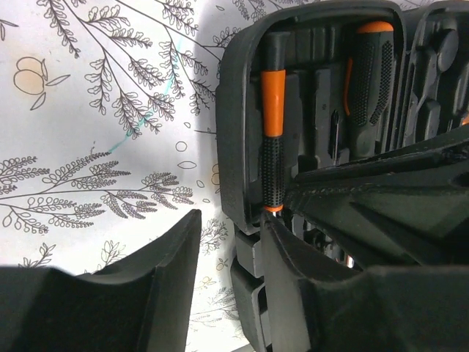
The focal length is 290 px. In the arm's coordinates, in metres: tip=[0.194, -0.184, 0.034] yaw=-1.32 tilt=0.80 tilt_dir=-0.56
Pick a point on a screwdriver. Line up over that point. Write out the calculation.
Screwdriver: pixel (368, 78)
Where the gripper would land: (229, 215)
Offset right in the image ≈ 0.106 m
Offset up in the image ≈ 0.067 m
Image right, in the arm's axes = (cos(yaw), sin(yaw)) = (cos(-1.32), sin(-1.32)) = (0.248, -0.969)
Image up, in the arm's axes = (-sin(yaw), cos(yaw)) = (0.969, 0.248)
Move = offset right × image right + offset up × image up = 0.106 × (0.248, -0.969) + 0.067 × (0.969, 0.248) = (0.091, -0.086) m
Target = tip + move = (0.194, -0.184) + (0.091, -0.086) = (0.285, -0.270) m
Distance to move = √(0.091² + (-0.086)²) = 0.125 m
Already lined up (within 0.02 m)? 0.125 ≥ 0.02, so no
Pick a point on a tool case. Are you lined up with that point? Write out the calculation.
Tool case: pixel (429, 105)
Where the gripper would land: (229, 215)
Offset right in the image ≈ 0.245 m
Offset up in the image ≈ 0.041 m
Image right, in the arm's axes = (cos(yaw), sin(yaw)) = (cos(-1.32), sin(-1.32)) = (0.248, -0.969)
Image up, in the arm's axes = (-sin(yaw), cos(yaw)) = (0.969, 0.248)
Move = offset right × image right + offset up × image up = 0.245 × (0.248, -0.969) + 0.041 × (0.969, 0.248) = (0.100, -0.227) m
Target = tip + move = (0.194, -0.184) + (0.100, -0.227) = (0.294, -0.411) m
Distance to move = √(0.100² + (-0.227)²) = 0.248 m
Lined up (within 0.02 m)? 0.248 ≥ 0.02, so no
